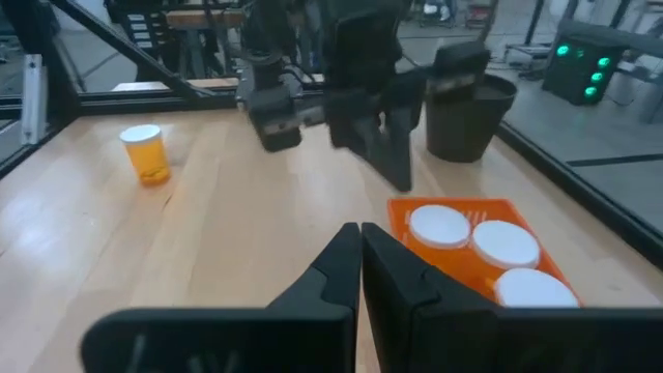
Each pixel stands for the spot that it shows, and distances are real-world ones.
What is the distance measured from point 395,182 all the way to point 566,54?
357.2cm

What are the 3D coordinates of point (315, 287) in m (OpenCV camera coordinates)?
(-0.003, 0.020, 0.065)

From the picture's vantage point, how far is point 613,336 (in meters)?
0.03

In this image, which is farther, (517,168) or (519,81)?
(519,81)

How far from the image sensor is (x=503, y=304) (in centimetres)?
20.4

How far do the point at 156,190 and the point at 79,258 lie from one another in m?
0.12

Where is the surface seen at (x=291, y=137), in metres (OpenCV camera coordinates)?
(-0.033, -0.040, 0.280)

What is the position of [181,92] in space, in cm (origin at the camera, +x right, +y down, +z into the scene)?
(-27.0, -16.8, 60.6)

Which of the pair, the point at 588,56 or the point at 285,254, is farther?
the point at 588,56

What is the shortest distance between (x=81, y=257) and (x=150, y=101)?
37.2 centimetres

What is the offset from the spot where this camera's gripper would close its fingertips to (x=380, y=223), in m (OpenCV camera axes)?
(0.042, 0.022, 0.252)

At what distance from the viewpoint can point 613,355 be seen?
0.04 metres

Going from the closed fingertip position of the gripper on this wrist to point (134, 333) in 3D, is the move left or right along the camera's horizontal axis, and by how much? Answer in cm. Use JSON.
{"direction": "left", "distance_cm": 3.0}

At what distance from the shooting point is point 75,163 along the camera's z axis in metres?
0.46

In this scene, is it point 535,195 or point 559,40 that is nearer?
point 535,195

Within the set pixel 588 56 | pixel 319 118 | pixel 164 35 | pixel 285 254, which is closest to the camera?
pixel 319 118

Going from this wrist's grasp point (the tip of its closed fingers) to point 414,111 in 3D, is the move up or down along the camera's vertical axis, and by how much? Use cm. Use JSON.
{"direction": "up", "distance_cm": 7.5}

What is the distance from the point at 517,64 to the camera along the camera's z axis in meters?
3.55

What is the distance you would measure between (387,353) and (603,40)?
367.7 centimetres

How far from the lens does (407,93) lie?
0.819 ft

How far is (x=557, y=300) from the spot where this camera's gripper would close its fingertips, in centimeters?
16.8

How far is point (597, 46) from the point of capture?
268.7 cm

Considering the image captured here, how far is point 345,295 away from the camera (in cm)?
6.2

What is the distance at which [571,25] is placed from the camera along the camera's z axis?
3035mm

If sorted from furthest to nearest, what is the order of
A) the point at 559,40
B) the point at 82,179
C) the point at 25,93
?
the point at 559,40 → the point at 25,93 → the point at 82,179

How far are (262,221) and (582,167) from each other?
2398 mm

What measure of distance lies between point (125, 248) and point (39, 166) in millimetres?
248
